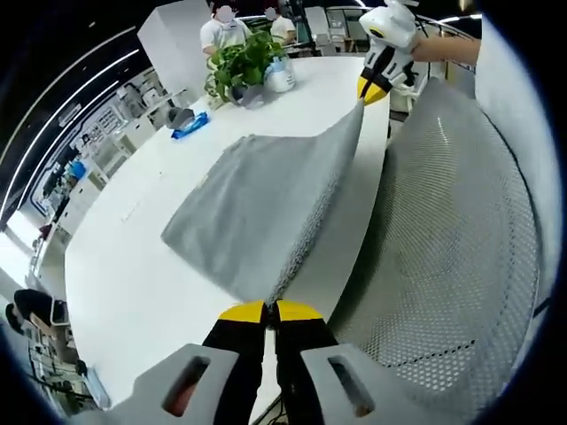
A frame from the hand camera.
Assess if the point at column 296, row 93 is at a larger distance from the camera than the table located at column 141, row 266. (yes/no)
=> yes
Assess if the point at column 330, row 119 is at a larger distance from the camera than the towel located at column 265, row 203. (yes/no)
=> yes
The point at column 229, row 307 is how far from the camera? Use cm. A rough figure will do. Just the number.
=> 23
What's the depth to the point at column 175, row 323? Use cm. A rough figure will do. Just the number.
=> 23
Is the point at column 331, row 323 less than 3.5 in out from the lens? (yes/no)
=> no
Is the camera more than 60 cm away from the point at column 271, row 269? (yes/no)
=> no
